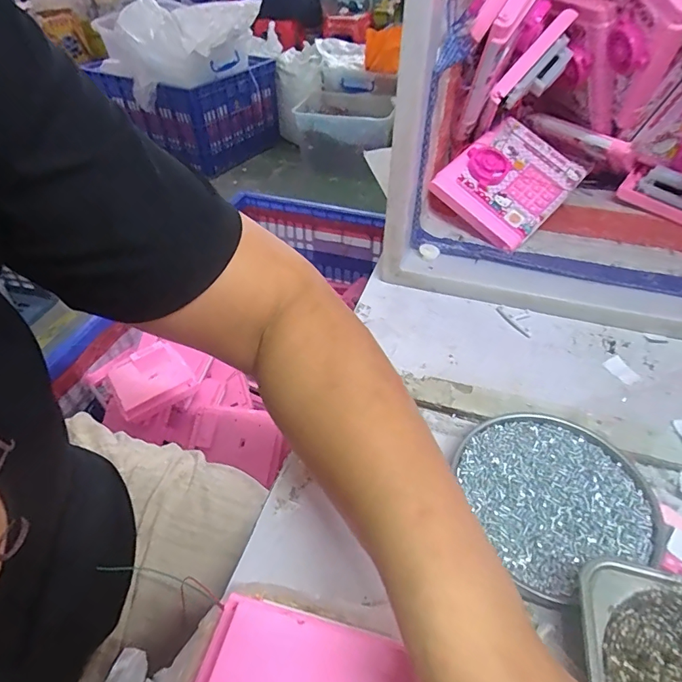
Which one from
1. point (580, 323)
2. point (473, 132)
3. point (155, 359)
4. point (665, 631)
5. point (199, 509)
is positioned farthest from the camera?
point (155, 359)

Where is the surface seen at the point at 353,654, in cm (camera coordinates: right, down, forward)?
(0.6, 15.4, 22.1)

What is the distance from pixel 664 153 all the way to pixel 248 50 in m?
2.272

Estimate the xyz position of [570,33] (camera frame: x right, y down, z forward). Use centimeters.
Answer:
(26.6, -35.7, 52.3)

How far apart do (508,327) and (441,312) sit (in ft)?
0.231

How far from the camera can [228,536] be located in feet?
1.216

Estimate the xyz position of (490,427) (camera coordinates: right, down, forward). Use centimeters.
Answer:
(11.8, 6.8, 35.4)

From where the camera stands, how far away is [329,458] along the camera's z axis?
0.738ft

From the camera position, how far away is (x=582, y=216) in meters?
0.591

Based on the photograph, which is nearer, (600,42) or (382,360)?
(382,360)

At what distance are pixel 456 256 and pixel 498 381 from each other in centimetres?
17.5

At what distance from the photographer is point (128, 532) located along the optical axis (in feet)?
1.258

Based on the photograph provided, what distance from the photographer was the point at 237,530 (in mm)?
374

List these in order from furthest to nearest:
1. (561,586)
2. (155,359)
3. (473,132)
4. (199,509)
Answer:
(155,359) → (473,132) → (199,509) → (561,586)

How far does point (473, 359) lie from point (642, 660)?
250 mm

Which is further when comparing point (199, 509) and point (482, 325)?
point (482, 325)

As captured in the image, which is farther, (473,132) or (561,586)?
(473,132)

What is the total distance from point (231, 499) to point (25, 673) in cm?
17.0

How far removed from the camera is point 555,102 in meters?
0.615

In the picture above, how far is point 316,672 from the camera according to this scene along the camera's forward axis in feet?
0.710

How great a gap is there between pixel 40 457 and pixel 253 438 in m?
0.536

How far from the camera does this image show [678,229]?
0.574 m

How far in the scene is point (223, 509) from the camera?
0.392m
